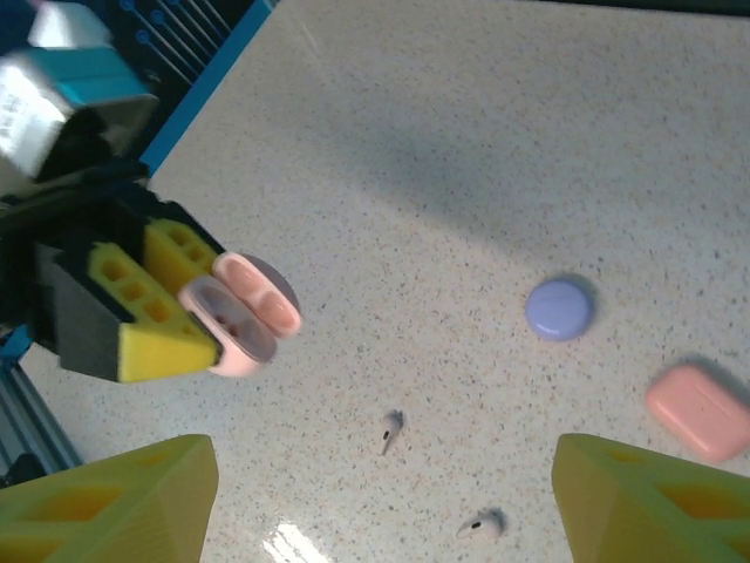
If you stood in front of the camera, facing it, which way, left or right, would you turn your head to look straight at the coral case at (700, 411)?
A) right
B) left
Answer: B
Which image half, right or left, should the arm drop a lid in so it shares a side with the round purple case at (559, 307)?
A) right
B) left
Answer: A
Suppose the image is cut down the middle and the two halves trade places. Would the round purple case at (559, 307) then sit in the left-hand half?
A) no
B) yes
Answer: B
